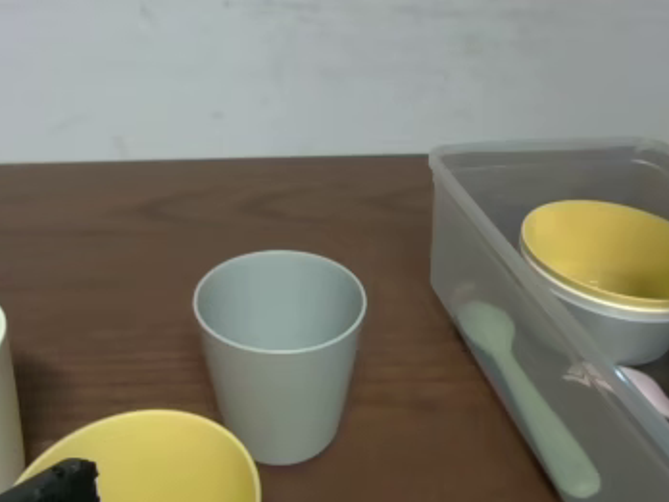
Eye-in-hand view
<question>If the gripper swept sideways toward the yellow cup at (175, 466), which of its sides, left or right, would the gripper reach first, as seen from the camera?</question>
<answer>right</answer>
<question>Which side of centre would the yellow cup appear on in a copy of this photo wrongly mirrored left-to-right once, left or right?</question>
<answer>right</answer>
